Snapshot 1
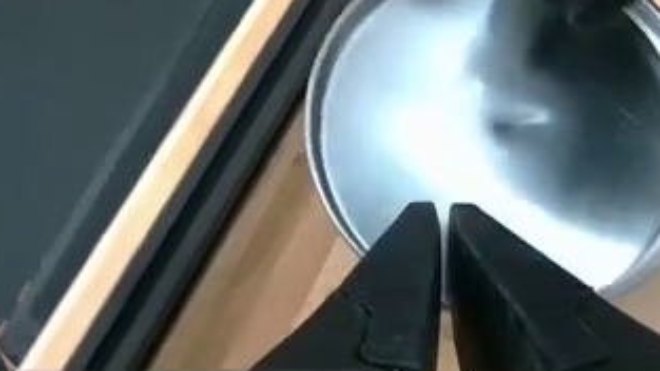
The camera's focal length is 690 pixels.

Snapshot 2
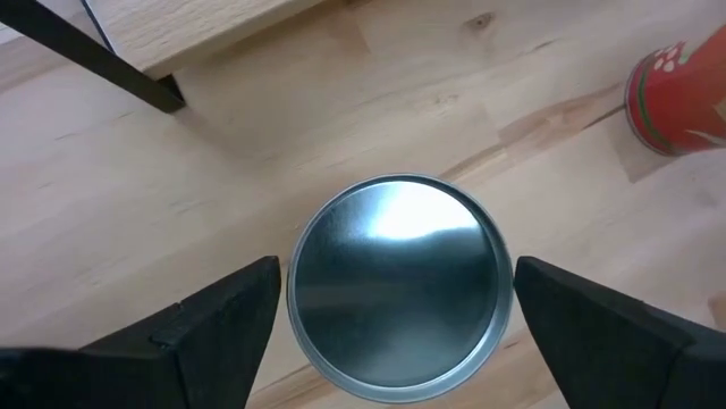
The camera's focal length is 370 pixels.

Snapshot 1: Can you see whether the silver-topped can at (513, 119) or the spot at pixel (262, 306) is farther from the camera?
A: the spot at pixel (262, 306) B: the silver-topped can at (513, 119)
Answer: A
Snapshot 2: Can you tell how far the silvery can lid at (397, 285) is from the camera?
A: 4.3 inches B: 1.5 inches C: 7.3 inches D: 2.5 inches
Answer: A
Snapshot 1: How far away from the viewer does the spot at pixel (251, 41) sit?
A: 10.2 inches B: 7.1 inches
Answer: A
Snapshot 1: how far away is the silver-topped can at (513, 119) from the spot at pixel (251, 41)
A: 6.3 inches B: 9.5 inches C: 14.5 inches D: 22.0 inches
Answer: A
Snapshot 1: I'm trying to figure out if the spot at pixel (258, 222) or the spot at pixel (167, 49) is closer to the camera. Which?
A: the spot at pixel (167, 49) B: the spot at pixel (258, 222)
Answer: B
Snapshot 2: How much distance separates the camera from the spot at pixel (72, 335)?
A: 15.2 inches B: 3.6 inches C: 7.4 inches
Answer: C
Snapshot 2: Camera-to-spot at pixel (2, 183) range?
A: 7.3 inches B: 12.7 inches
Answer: A
